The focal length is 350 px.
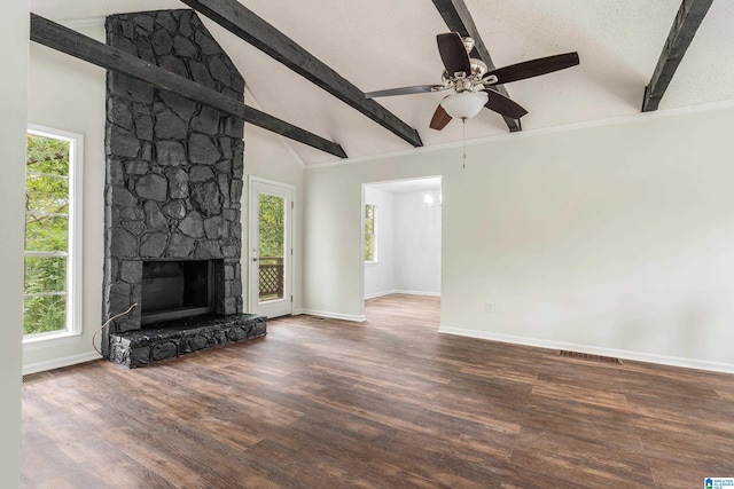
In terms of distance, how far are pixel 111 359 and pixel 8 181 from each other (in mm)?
3506

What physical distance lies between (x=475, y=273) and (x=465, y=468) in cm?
303

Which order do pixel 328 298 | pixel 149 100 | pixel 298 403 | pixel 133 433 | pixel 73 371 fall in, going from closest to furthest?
1. pixel 133 433
2. pixel 298 403
3. pixel 73 371
4. pixel 149 100
5. pixel 328 298

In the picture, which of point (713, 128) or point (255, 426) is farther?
point (713, 128)

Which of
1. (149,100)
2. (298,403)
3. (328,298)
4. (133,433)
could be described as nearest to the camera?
(133,433)

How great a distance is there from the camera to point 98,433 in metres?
2.23

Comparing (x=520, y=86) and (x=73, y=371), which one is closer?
(x=73, y=371)

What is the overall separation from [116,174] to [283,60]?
2165 mm

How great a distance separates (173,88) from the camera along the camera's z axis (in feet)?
11.1

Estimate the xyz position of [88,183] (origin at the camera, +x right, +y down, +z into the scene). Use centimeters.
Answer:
(-287, -63, 357)

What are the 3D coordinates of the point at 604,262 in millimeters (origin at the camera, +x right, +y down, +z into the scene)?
(2694, 208, 3914)

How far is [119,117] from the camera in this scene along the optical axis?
3.65 metres

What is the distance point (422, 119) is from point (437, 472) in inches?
159

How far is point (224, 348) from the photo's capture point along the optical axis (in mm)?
4059

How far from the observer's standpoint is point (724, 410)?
2600mm

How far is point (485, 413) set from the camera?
2.51 m

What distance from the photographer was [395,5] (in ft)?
10.7

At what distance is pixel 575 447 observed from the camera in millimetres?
2105

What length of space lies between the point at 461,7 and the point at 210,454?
345 cm

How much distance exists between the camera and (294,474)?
1850mm

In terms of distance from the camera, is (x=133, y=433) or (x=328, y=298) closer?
(x=133, y=433)

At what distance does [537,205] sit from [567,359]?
181 cm

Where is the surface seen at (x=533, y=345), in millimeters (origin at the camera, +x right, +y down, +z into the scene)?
(2059, 1245, 4266)
